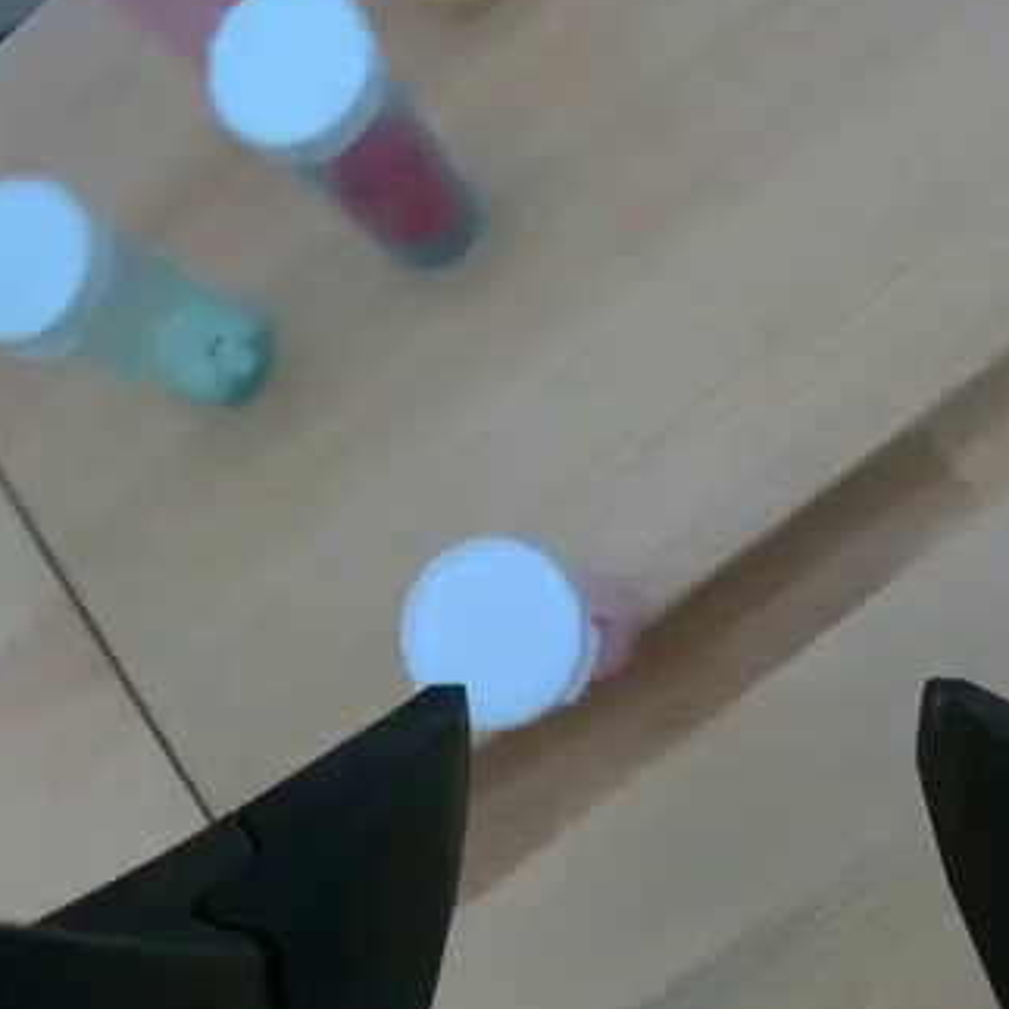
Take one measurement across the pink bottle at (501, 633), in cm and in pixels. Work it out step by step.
Actual size ≈ 2.8 cm
Edge pixels: (412, 583), (589, 683)
Size in the image = √((589 − 412)² + (683 − 583)²) = 203 px
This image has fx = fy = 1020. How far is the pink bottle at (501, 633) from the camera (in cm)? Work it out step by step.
Depth = focal length × actual size ÷ size in the image = 1020 × 2.8 ÷ 203 = 14.1 cm
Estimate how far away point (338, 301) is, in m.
0.217
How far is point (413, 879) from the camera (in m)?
0.083
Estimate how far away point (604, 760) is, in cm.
24.5
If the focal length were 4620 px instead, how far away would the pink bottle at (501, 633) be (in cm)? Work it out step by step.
Depth = focal length × actual size ÷ size in the image = 4620 × 2.8 ÷ 203 = 63.7 cm
